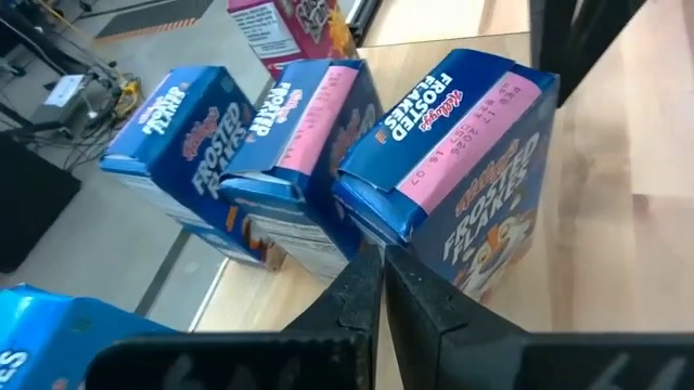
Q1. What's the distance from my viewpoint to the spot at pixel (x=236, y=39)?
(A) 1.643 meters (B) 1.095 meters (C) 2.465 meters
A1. (C)

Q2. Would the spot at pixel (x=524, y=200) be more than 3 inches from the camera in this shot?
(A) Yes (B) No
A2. (A)

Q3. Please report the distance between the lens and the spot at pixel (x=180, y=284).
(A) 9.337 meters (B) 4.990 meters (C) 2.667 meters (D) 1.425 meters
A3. (D)

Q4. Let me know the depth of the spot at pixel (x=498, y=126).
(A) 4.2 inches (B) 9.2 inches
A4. (A)

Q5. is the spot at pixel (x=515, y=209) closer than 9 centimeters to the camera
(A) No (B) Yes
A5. (A)

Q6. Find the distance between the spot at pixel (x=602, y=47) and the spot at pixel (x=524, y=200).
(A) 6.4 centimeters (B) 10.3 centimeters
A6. (A)

